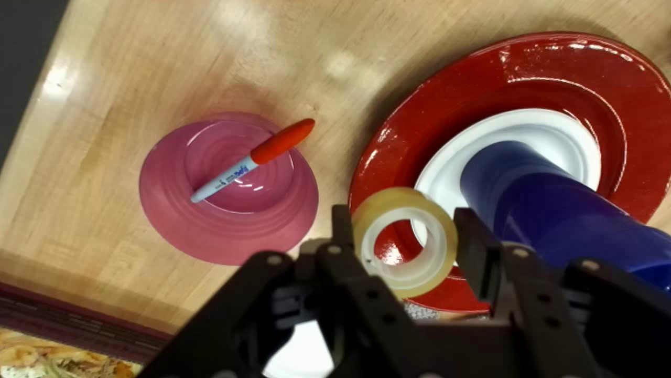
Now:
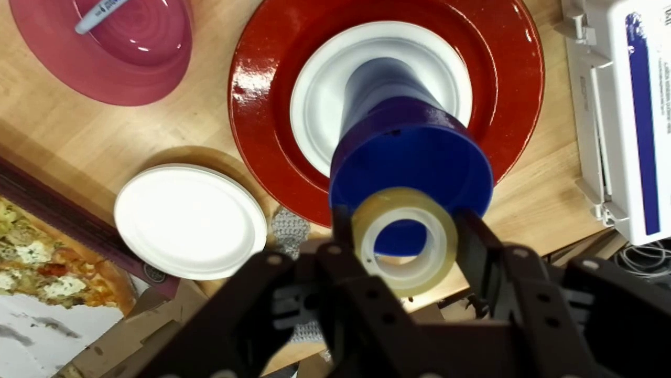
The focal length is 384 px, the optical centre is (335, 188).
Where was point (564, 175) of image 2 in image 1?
out of view
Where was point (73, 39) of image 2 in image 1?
[189, 207]
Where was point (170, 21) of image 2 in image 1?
[279, 168]
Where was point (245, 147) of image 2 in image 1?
hidden
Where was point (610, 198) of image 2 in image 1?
out of view
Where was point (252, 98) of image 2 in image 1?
hidden
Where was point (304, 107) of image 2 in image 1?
hidden
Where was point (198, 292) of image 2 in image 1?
out of view
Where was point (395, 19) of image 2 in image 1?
[507, 107]
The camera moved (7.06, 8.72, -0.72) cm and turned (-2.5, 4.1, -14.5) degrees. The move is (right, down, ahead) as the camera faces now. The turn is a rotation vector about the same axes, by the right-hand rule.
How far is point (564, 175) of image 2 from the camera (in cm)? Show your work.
Match in image 1: out of view, so can't triangulate
Estimated depth ≈ 38.1 cm
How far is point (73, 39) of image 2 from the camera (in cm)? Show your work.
Match in image 1: (189, 207)
Lens distortion: small
Without the rotation = (189, 207) rotated by (2.5, -4.1, 14.5) degrees = (159, 149)
Parallax in y = 149 - 39 = 110 px
Pixels from centre = 149 - 188 = -39 px
Depth = (focal length · move down - pixels from centre · move ahead) / parallax = (384 · 8.72 - (-39) · (-0.72)) / 110 = (3348.48 - 28.08) / 110 = 3320.4 / 110 = 30.2 cm
